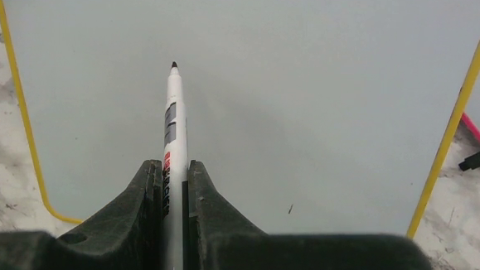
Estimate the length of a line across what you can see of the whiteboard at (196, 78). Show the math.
Physical size ≈ 33.2 cm
Opposite edges: (19, 78), (464, 78)
Apparent size = 464 − 19 = 445 px
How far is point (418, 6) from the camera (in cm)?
21.5
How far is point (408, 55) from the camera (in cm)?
22.8
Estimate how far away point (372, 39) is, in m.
0.229
